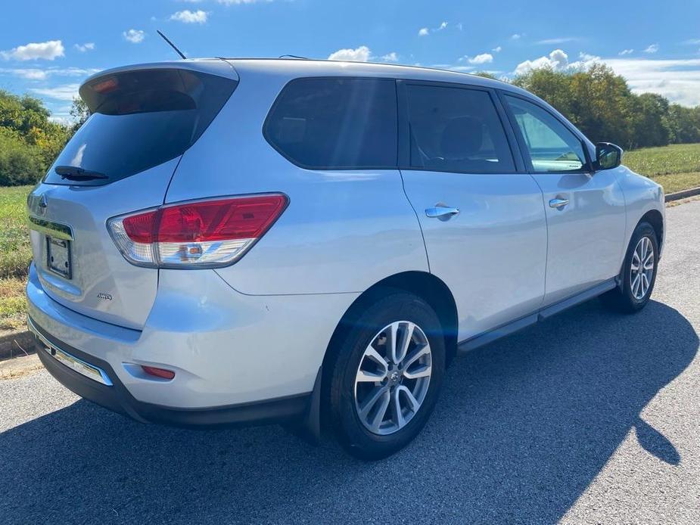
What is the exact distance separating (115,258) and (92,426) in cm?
146

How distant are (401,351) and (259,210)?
3.43 ft

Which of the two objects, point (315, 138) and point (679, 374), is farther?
point (679, 374)

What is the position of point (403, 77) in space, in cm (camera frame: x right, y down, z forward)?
(28, -97, 294)

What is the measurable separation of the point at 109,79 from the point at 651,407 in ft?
11.0

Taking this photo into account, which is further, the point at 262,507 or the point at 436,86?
the point at 436,86

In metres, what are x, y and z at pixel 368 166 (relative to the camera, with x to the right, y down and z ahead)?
(0.09, -0.45, 2.59)

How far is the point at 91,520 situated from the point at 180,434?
73cm

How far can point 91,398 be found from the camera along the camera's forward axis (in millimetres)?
2350

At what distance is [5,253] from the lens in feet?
20.5

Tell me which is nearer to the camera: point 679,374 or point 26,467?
point 26,467

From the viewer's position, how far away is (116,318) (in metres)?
2.23

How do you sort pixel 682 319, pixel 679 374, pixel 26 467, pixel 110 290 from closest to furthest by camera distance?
pixel 110 290, pixel 26 467, pixel 679 374, pixel 682 319

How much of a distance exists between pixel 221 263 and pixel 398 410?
124cm

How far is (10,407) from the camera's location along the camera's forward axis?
3352 mm

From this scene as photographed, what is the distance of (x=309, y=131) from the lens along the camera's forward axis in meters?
2.46

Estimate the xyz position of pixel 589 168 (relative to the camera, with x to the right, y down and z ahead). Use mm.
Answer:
(1691, -666, 3963)

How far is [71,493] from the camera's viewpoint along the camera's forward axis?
2535 millimetres

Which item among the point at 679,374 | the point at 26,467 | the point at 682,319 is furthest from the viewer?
the point at 682,319

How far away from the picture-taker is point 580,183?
12.5 ft

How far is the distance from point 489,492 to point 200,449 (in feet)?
4.76

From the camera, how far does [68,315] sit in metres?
2.45

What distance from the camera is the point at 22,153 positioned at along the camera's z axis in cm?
4888
